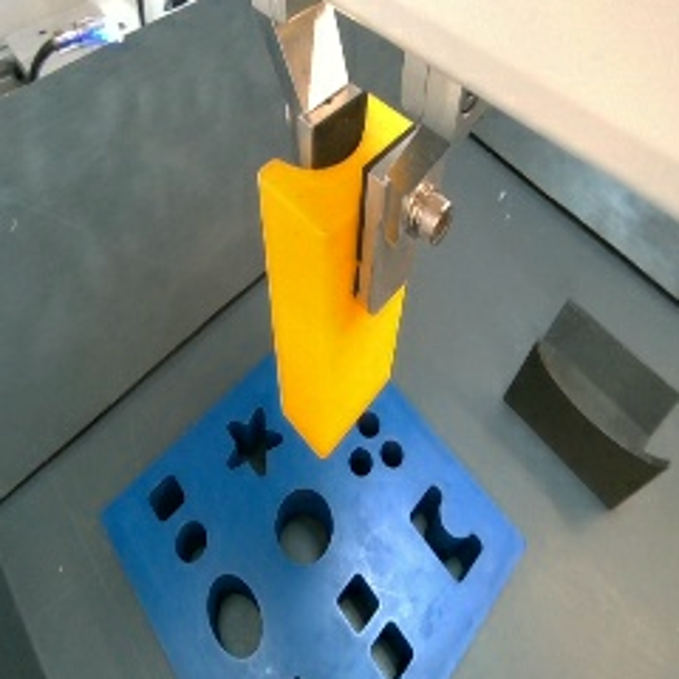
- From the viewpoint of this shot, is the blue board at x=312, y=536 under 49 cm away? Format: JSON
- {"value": true}
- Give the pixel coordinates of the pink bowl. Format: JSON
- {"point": null}
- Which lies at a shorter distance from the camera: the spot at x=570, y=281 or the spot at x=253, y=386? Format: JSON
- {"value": "spot at x=253, y=386"}
